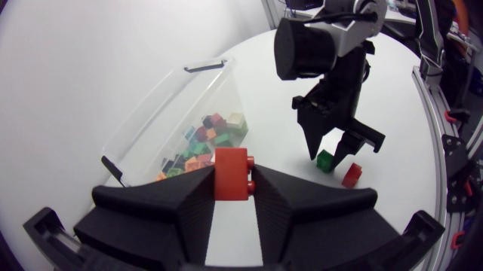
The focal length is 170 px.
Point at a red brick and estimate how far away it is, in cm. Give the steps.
Pixel: (231, 175)
Endpoints: (234, 147), (234, 200)
Size in pixels = 200 - 147 = 53 px
True size: about 3.4 cm
Distance from the camera = focal length * true size / size in pixels = 170 * 3.4 / 53 = 10.9 cm
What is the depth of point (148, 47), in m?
0.566
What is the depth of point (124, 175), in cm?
17.8
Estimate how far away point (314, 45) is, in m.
0.144
